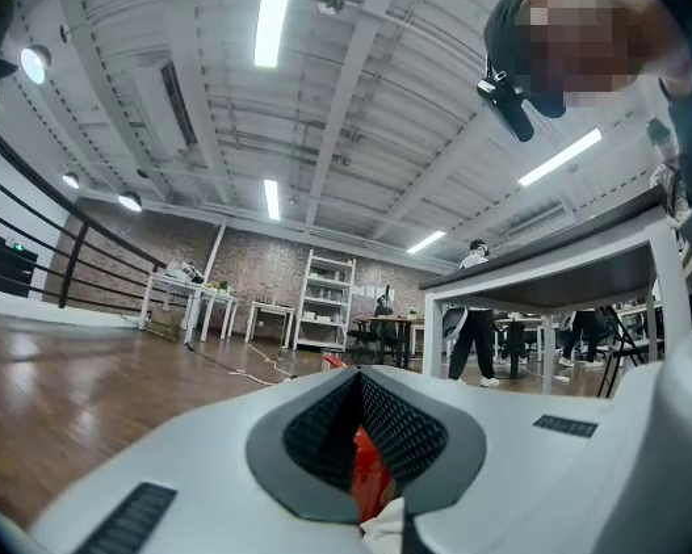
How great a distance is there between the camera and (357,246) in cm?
519.5

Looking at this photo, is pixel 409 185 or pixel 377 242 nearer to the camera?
pixel 409 185

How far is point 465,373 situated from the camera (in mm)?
2470

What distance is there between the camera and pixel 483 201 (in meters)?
3.167

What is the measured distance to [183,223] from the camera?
13.437 ft

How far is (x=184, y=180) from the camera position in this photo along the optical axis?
11.537ft

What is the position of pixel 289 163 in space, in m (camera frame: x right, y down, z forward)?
(-0.999, -1.951, 3.073)

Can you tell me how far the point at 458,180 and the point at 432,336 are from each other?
3285 millimetres

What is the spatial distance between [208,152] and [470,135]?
3.802 m

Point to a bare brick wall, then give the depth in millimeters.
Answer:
(258, 285), 4335 millimeters

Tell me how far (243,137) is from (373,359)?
447.0 centimetres

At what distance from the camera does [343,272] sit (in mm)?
4804

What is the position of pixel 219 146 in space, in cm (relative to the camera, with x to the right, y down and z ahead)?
(-219.8, -219.7, 270.1)

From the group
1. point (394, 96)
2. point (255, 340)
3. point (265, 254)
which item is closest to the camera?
point (394, 96)

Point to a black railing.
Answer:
[8,222]

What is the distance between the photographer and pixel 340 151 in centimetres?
270.9

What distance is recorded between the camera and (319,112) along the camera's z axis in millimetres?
2082

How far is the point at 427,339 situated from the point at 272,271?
433.9 centimetres

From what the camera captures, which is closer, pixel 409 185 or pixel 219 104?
pixel 219 104
